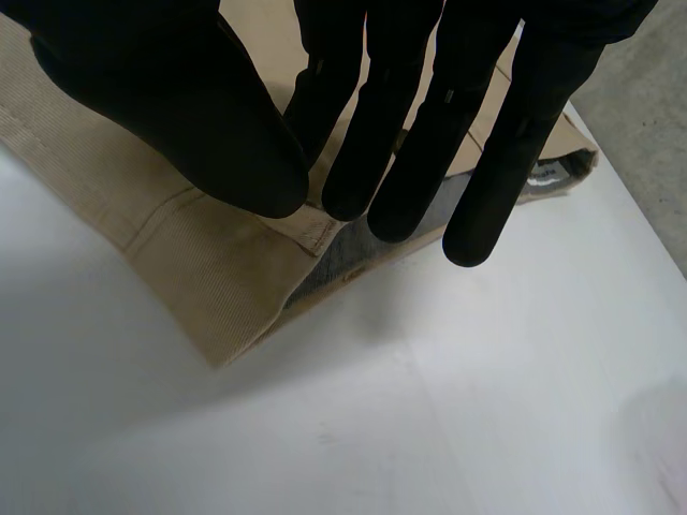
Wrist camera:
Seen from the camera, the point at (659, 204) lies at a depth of 0.545m.
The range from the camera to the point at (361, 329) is 0.155m.
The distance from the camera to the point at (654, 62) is 0.545m.
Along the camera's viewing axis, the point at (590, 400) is 0.228m out.
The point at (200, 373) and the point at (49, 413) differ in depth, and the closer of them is the point at (49, 413).
